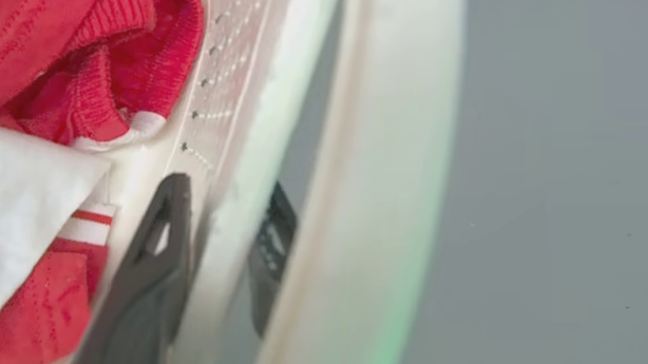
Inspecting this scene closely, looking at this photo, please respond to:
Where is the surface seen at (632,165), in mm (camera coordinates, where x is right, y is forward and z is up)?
(250, 490, 15)

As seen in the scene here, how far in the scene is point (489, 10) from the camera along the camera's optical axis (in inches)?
18.36

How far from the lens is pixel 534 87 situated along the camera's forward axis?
0.473 meters

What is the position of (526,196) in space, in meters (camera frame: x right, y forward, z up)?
(0.158, 0.464, -0.011)

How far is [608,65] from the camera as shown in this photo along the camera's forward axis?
48.8cm

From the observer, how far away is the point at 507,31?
47.0cm

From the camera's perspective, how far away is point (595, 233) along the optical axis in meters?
0.479

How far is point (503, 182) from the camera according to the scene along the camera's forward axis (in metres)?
0.459

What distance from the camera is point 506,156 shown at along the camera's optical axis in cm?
46.3

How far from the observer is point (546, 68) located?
18.72 inches

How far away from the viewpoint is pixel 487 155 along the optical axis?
45.9 cm
